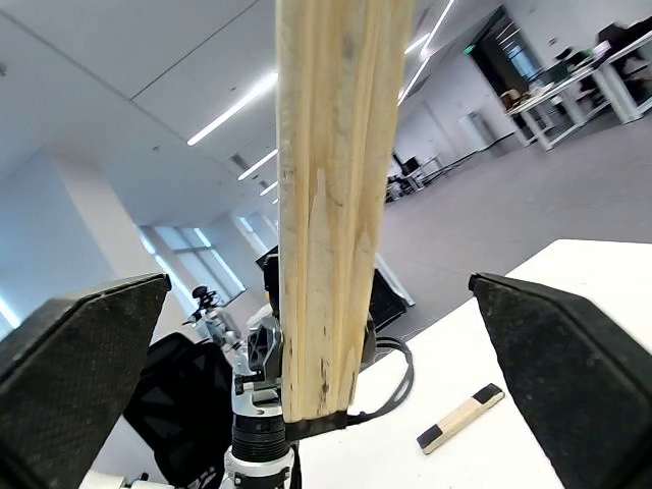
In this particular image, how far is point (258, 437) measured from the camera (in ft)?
0.99

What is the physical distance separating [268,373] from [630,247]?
0.65 meters

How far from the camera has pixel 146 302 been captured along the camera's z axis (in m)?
0.09

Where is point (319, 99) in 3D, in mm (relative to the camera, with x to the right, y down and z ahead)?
(-1, -55, 103)

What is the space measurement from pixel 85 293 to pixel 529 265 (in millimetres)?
819

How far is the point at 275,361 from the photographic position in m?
0.20

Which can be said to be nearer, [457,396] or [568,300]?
[568,300]

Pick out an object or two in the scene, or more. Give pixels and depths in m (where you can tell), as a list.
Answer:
- white worktop [387, 459]
- long pale wooden stool leg [331, 203]: 0.131 m

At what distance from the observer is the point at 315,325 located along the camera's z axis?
161 millimetres

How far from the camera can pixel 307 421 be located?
7.58 inches

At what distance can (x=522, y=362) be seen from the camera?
7.5 cm

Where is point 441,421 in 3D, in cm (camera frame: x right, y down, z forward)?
(17.4, 22.8, 45.1)

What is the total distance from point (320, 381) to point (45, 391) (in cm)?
14.3

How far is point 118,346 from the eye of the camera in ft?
0.24

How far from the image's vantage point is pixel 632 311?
414 millimetres

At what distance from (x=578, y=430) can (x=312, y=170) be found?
109 millimetres

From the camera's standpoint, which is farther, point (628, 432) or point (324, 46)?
point (324, 46)

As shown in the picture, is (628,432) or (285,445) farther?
(285,445)
